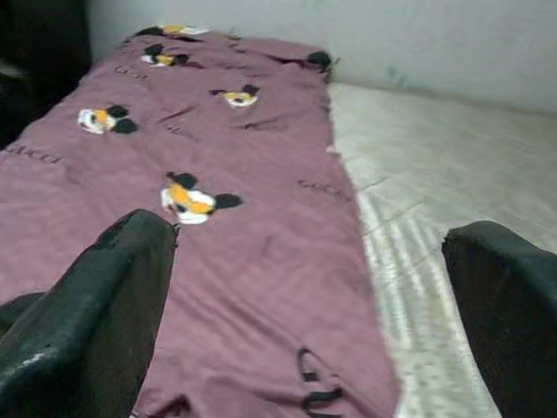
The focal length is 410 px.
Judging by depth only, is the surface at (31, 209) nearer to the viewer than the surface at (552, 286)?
No
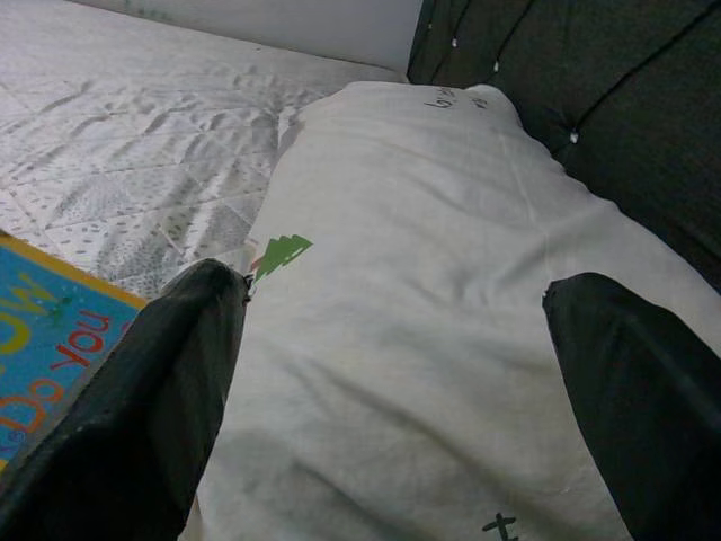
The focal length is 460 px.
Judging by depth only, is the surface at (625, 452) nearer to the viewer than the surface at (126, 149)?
Yes
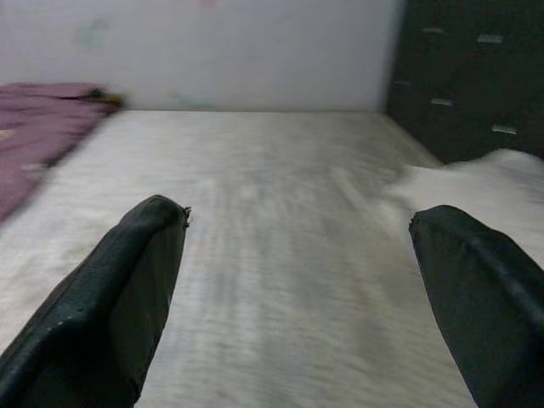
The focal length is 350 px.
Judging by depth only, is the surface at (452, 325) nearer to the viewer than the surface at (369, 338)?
Yes
